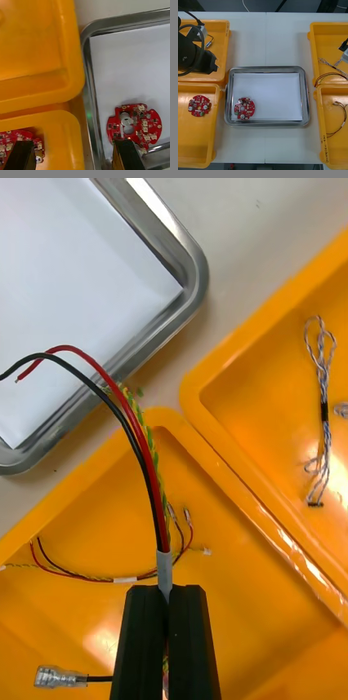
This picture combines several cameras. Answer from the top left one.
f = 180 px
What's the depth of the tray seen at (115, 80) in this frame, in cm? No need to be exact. The camera is 28 centimetres from the tray seen at (115, 80).
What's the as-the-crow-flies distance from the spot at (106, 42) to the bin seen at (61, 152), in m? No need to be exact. My estimate is 0.19 metres.
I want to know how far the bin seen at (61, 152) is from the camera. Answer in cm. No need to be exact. 30 centimetres from the camera.
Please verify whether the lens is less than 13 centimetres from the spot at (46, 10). no
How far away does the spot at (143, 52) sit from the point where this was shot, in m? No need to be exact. I'd say 0.27 metres.
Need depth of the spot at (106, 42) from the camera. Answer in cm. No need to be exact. About 26 centimetres.
